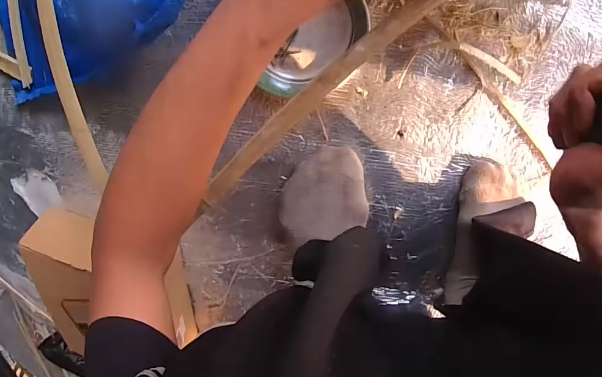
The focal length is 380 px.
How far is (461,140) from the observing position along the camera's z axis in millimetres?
373

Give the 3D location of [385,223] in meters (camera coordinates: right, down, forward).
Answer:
(0.099, 0.042, 0.434)

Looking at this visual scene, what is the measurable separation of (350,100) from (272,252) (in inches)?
9.22

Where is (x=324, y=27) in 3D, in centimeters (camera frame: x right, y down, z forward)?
(1.6, -15.3, 33.8)

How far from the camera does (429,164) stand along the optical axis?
39.0 cm

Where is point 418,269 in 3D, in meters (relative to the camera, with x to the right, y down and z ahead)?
(0.153, 0.109, 0.475)

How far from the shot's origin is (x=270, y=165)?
41.9 centimetres

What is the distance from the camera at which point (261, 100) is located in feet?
1.273

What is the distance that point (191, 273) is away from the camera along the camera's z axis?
53.6cm

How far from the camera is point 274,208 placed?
45.0 centimetres

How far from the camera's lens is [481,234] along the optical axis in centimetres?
34.3

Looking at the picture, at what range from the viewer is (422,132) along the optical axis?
1.227ft

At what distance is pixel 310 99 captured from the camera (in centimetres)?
28.3
